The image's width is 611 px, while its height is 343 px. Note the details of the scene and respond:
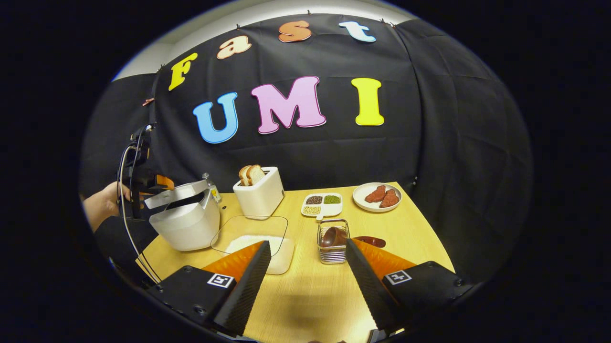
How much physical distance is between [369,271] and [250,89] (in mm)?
911

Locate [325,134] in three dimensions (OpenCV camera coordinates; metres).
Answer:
(0.095, -0.237, 0.747)

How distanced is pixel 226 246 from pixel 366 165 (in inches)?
30.79

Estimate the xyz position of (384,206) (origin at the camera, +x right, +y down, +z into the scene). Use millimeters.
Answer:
(286, 129, 505)

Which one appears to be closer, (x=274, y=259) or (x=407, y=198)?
(x=274, y=259)

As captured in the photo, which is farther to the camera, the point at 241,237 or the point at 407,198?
the point at 407,198

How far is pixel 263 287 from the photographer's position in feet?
0.90

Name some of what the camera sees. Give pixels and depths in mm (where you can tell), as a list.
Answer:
- white rice cooker (186, 224): 341 mm
- wire chopstick holder (332, 248)
- white toaster (260, 192): 538 mm

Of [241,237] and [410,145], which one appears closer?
[241,237]

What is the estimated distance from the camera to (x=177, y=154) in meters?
0.80

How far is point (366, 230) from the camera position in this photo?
1.416 feet

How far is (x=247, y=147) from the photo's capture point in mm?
797

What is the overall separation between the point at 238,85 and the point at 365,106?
27.79 inches

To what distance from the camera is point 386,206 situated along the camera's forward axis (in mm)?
498

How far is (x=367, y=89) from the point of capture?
0.64 metres

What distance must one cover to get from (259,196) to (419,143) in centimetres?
91.7

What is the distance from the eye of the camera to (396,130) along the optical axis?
70.7cm

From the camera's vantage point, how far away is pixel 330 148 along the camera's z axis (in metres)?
0.78
